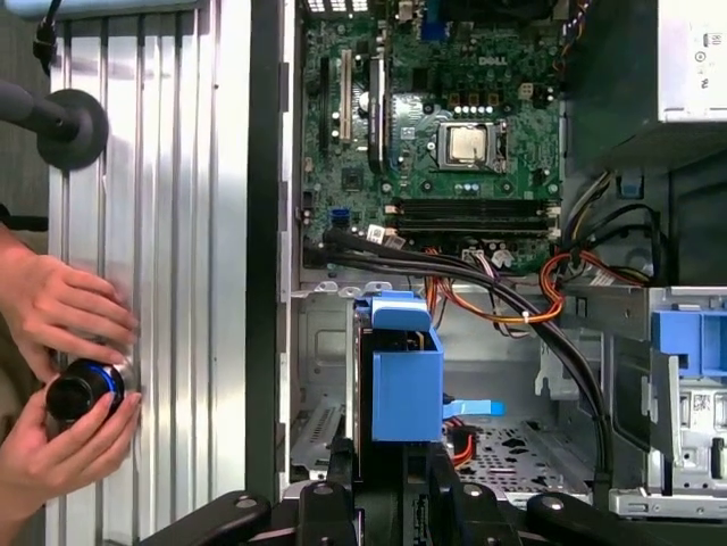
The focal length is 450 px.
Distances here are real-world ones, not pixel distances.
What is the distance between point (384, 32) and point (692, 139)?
0.795 ft

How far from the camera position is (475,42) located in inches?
16.50

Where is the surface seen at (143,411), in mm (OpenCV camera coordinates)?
(-225, 135, 456)

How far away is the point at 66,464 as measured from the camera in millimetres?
402

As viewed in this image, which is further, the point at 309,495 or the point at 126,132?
the point at 126,132

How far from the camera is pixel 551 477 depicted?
321 millimetres

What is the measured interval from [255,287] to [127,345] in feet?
0.836

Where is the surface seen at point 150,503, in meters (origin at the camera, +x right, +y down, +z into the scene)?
(-0.220, 0.231, 0.458)

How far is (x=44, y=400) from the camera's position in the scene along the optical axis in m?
0.416

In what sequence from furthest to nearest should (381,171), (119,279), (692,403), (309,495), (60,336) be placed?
(119,279), (60,336), (381,171), (692,403), (309,495)

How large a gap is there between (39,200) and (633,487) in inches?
62.44

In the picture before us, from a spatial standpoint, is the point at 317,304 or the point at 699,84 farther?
the point at 317,304

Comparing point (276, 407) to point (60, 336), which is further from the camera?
point (60, 336)

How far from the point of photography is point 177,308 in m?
0.458

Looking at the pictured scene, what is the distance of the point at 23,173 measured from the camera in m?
1.331

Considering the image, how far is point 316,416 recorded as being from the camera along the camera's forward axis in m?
0.402

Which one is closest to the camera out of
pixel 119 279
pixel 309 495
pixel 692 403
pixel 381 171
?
pixel 309 495

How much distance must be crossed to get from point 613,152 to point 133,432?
1.654 feet

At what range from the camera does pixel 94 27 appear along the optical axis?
46.1 cm

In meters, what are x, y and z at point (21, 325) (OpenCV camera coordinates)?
(-0.319, 0.044, 0.412)

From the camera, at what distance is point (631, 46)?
0.312m

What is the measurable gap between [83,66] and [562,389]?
56.4 centimetres

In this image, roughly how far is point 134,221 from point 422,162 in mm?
297
